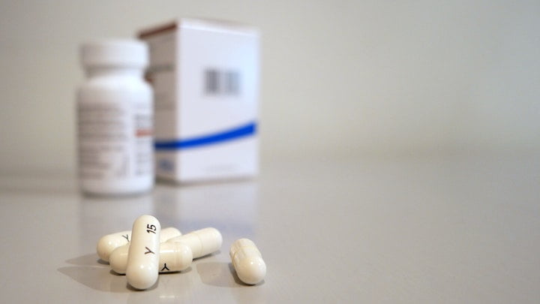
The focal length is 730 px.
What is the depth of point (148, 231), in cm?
25.8
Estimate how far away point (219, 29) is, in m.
0.423
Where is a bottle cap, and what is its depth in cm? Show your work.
Location: (115, 53)
Opposite edges: (80, 52), (148, 53)
Size in the image = √((148 - 80)² + (53 - 52)²) = 68 px
True size ≈ 3.4 cm
Distance from the camera = focal length × true size / size in the image = 730 × 3.4 / 68 = 36.5 cm
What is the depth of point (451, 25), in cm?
54.5
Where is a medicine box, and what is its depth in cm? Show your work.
Location: (205, 98)
Opposite edges: (199, 20), (209, 179)
Size in the image = √((209 - 199)² + (179 - 20)²) = 159 px
True size ≈ 9.2 cm
Distance from the camera = focal length × true size / size in the image = 730 × 9.2 / 159 = 42.2 cm
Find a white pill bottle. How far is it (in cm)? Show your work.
Location: (115, 119)
Opposite edges: (115, 40), (116, 194)
Size in the image = √((116 - 115)² + (194 - 40)²) = 154 px
True size ≈ 7.8 cm
Distance from the camera = focal length × true size / size in the image = 730 × 7.8 / 154 = 37.0 cm
